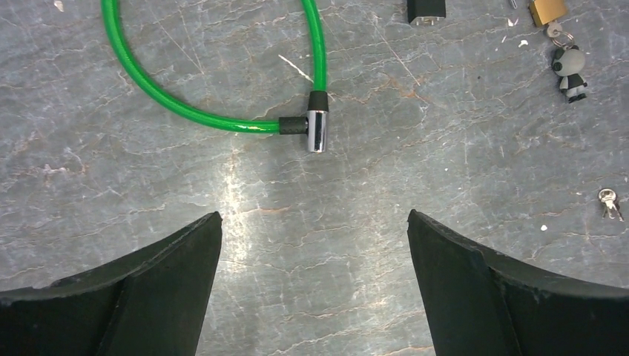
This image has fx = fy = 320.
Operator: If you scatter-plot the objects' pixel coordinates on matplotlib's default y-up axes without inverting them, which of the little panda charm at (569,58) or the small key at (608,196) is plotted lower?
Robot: the little panda charm
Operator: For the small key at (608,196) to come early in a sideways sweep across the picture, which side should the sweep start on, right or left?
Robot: right
